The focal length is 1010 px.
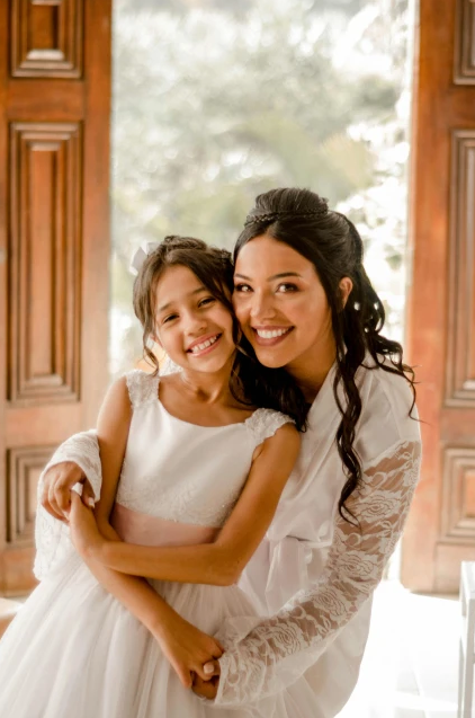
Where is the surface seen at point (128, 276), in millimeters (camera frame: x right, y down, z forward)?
(-947, -716, 8822)

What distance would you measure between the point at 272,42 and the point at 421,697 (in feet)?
23.3

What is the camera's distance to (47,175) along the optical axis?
3.95 meters

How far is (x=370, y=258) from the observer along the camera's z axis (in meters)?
5.65

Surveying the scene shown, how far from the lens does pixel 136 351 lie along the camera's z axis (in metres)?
8.33

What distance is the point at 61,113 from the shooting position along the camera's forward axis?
392 cm

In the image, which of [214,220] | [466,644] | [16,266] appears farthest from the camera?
[214,220]

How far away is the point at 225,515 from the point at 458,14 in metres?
2.90

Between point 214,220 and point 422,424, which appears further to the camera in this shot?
point 214,220

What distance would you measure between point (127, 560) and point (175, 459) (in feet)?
0.76

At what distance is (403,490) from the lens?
1897 millimetres

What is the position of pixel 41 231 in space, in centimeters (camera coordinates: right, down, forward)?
(-77, -50, 395)

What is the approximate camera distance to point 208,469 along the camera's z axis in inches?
69.0

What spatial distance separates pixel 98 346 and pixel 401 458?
2.34 metres

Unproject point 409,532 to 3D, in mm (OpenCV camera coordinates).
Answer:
(702, 709, 4157)

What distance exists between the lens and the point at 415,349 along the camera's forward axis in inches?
160

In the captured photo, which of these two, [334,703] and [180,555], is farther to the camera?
[334,703]

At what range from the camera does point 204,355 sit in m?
1.79

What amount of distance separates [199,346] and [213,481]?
238mm

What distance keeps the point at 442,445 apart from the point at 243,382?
2351mm

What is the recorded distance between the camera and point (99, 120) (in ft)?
13.0

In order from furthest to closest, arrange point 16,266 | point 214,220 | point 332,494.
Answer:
point 214,220, point 16,266, point 332,494

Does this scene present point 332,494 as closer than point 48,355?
Yes
